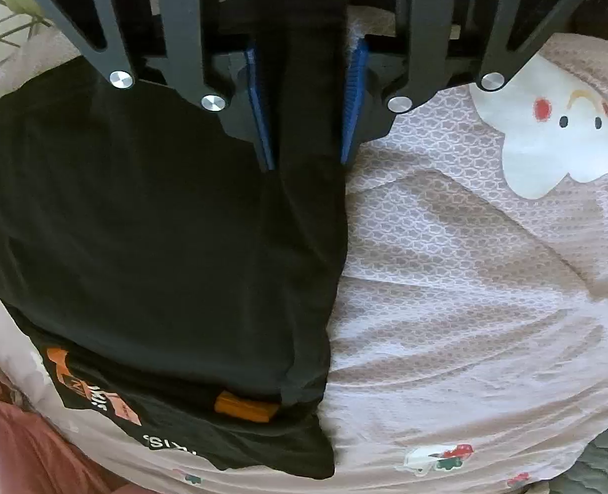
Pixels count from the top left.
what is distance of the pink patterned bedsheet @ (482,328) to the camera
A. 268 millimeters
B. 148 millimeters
B
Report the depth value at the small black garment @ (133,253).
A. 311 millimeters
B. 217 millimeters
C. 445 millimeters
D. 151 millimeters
D
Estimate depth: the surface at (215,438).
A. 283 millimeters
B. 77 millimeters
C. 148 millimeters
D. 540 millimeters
A
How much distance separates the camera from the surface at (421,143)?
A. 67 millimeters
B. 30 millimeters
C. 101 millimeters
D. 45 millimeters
C
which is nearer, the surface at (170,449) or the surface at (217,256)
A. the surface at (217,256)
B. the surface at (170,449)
A
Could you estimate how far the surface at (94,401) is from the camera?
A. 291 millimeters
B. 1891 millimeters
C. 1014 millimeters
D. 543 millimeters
A
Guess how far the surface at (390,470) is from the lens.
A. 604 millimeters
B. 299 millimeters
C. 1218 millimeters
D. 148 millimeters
B
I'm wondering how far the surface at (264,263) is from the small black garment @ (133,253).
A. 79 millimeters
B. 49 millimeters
A
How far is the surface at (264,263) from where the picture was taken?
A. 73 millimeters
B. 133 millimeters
B
